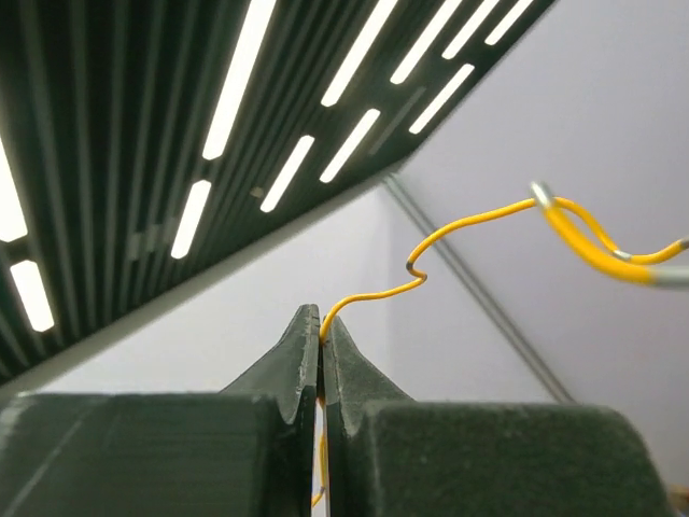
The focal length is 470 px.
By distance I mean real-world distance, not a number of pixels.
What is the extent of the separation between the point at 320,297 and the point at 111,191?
2.34 m

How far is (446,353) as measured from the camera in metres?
1.01

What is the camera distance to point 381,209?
108.7 cm

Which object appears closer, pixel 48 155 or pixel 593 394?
pixel 593 394

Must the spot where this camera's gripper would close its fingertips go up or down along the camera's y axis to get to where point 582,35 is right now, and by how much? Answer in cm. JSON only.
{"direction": "up", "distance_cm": 38.0}

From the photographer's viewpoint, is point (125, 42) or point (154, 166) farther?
point (154, 166)

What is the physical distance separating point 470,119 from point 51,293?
3.22 meters

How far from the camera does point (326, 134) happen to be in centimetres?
393.6

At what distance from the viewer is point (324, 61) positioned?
3.17m

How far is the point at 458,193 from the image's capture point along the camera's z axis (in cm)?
104.4

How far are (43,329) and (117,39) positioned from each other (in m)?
2.33

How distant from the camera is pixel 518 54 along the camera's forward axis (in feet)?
2.76

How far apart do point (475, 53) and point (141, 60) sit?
10.723 ft

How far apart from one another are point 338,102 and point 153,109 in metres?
1.59

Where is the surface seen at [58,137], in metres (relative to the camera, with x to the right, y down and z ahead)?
(-1.444, -0.612, 2.272)

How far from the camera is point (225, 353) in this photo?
806 millimetres

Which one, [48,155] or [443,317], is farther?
[48,155]

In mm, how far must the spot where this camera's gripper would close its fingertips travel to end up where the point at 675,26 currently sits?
800

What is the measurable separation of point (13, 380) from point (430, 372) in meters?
3.90

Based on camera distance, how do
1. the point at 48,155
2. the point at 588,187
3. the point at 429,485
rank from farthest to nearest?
1. the point at 48,155
2. the point at 588,187
3. the point at 429,485

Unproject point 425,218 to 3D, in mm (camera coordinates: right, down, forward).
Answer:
(192, -95, 1116)

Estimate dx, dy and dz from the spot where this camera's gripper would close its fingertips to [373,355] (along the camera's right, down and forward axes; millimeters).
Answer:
(63, 174, 779)

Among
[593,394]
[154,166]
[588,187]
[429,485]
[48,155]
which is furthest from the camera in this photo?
[154,166]

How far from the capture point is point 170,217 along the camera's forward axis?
11.060 ft

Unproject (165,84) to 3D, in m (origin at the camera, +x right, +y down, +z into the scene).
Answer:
(-0.971, -0.941, 2.473)

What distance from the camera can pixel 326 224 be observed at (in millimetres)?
1006

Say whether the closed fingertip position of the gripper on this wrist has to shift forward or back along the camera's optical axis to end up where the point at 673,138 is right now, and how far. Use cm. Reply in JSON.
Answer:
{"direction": "forward", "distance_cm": 58.6}
